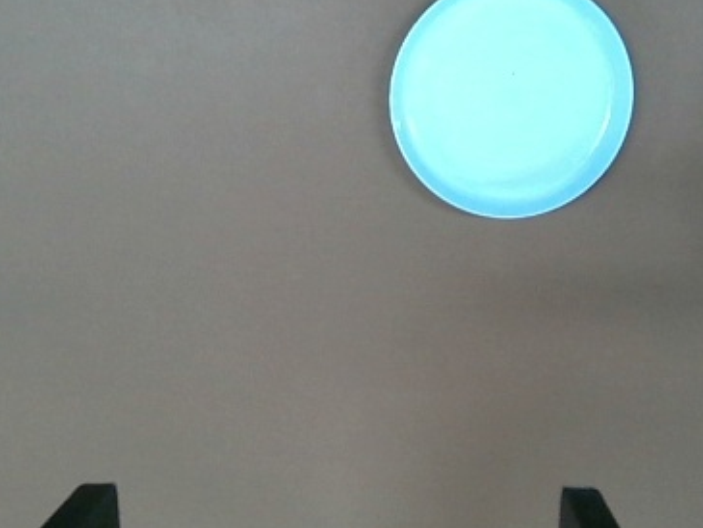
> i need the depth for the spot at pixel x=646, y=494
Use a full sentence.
From the viewpoint of this photo, the spot at pixel x=646, y=494 is 65.0 cm away.
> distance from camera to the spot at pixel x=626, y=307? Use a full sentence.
From the viewpoint of this photo, the spot at pixel x=626, y=307 is 61.1 cm away.
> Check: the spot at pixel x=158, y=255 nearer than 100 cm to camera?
Yes.
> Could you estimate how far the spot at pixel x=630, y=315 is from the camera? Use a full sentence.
In this image, the depth of the spot at pixel x=630, y=315 is roughly 61.2 cm.
